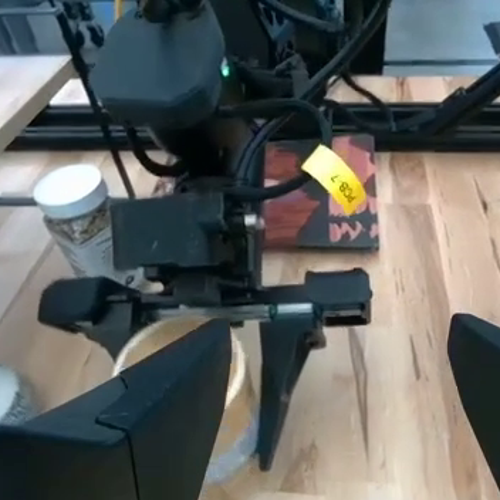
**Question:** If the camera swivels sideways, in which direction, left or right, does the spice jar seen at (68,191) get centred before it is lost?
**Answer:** left

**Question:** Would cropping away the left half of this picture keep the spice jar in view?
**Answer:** no

